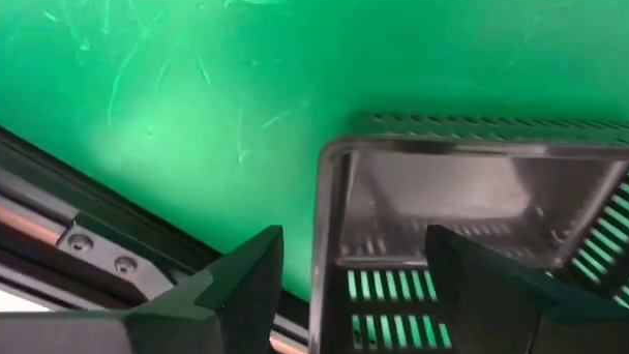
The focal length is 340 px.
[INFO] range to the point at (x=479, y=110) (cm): 14.1
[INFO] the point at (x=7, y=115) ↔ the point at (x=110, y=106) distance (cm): 4.3
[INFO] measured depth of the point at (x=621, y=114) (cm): 14.2
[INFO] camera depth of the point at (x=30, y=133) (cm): 14.6
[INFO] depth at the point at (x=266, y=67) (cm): 13.1
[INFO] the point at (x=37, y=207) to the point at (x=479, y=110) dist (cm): 20.1
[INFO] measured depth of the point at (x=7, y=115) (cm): 14.1
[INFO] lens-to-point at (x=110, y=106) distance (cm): 13.9
